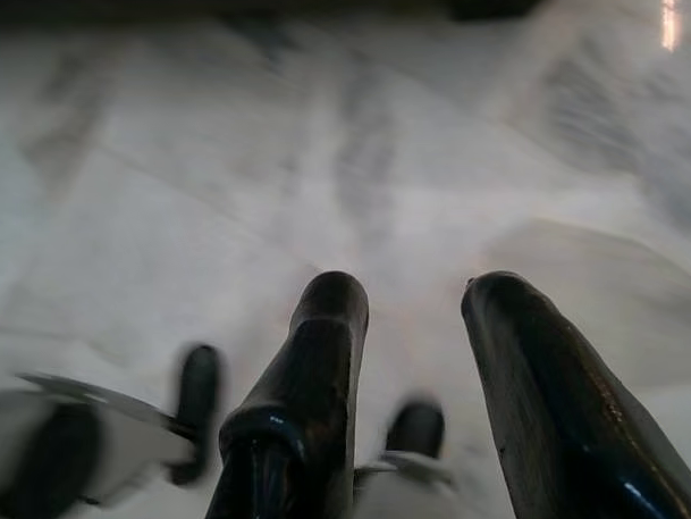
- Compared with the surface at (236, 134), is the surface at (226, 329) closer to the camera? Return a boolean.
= true
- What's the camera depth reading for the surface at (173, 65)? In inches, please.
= 32.7
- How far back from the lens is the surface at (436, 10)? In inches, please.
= 31.3
